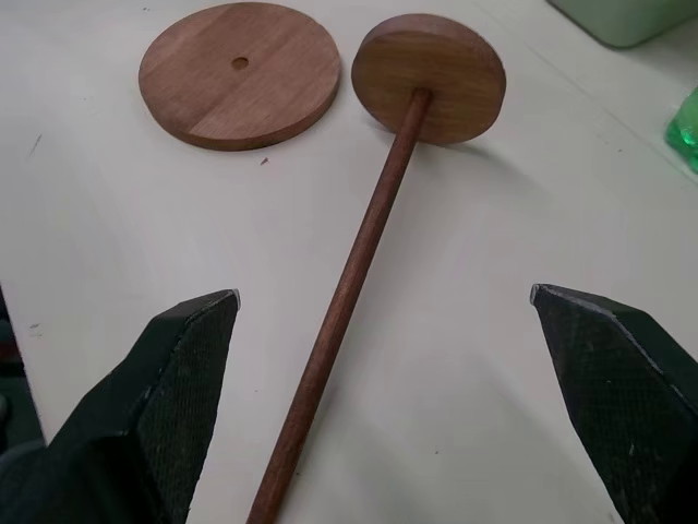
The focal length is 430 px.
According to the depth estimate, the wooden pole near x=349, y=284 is 188 mm from the camera.
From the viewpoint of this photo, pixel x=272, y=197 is 260 mm away.
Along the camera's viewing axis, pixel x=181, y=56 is 300 mm out.
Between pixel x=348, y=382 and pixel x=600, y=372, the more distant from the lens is pixel x=348, y=382.
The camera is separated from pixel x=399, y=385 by 197 mm.
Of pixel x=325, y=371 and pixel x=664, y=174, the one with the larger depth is pixel x=664, y=174.
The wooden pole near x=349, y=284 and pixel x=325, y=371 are 38 mm apart.
